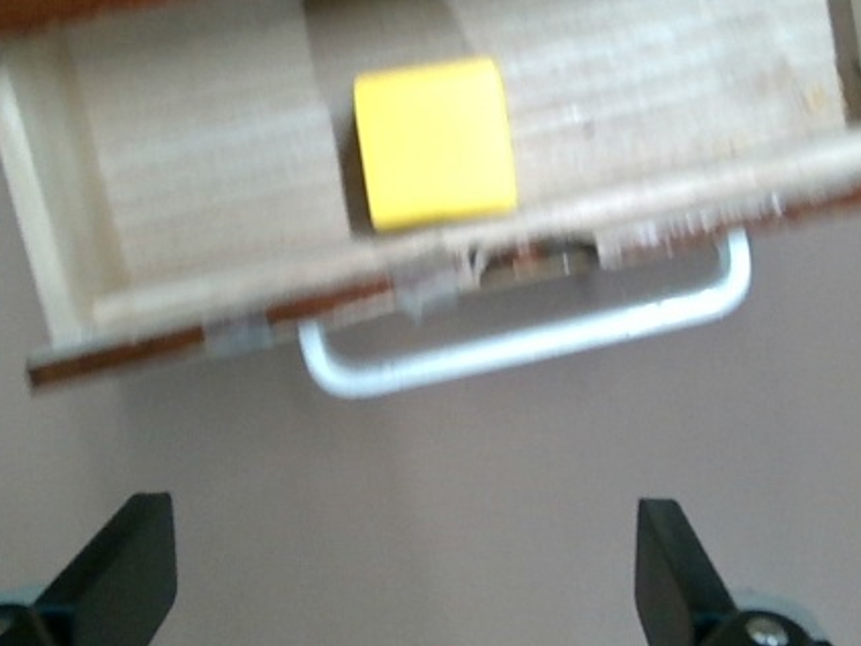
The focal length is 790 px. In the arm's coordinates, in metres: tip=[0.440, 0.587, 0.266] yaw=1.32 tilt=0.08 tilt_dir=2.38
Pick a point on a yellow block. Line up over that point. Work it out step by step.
Yellow block: at (430, 121)
Going straight down, the gripper lands at: (420, 374)
Offset right in the image ~ 0.004 m
Offset up in the image ~ 0.092 m
Image right, in the arm's axes = (cos(yaw), sin(yaw)) = (cos(1.32), sin(1.32)) = (0.248, 0.969)
Image up, in the arm's axes = (-sin(yaw), cos(yaw)) = (-0.969, 0.248)
Move = offset right * image right + offset up * image up = 0.004 * (0.248, 0.969) + 0.092 * (-0.969, 0.248) = (-0.088, 0.027) m
New position = tip + move = (0.440, 0.587) + (-0.088, 0.027) = (0.352, 0.614) m
Length of the move = sqrt((-0.088)**2 + 0.027**2) = 0.092 m
Lined up already (within 0.02 m)? 0.092 >= 0.02, so no
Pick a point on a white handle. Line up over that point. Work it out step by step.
White handle: at (349, 380)
Going straight down, the gripper lands at: (420, 374)
Offset right in the image ~ -0.027 m
Offset up in the image ~ -0.001 m
Image right, in the arm's axes = (cos(yaw), sin(yaw)) = (cos(1.32), sin(1.32)) = (0.248, 0.969)
Image up, in the arm's axes = (-sin(yaw), cos(yaw)) = (-0.969, 0.248)
Move = offset right * image right + offset up * image up = -0.027 * (0.248, 0.969) + (-0.001) * (-0.969, 0.248) = (-0.006, -0.026) m
New position = tip + move = (0.440, 0.587) + (-0.006, -0.026) = (0.434, 0.561) m
Length of the move = sqrt((-0.006)**2 + (-0.026)**2) = 0.027 m
Lined up already (within 0.02 m)? 0.027 >= 0.02, so no
